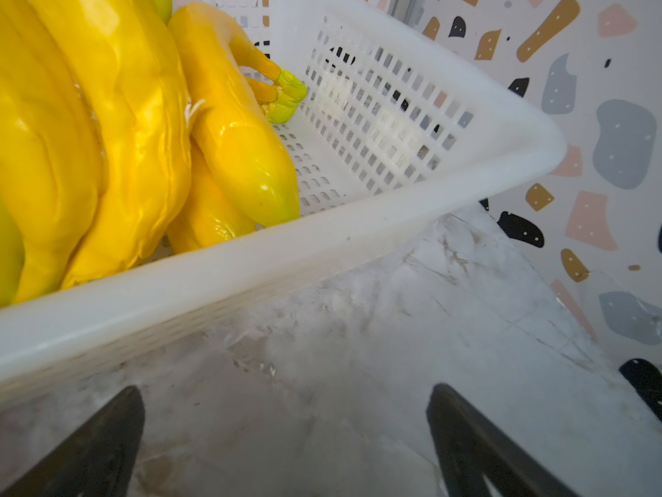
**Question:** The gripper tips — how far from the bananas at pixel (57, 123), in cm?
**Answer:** Approx. 10.7 centimetres

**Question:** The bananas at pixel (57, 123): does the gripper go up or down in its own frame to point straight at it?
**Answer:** Up

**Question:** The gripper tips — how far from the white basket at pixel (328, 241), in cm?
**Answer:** Approx. 5.3 centimetres

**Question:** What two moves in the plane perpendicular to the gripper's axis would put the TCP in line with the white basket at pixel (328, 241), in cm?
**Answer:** Right by 1.0 centimetres / up by 5.1 centimetres

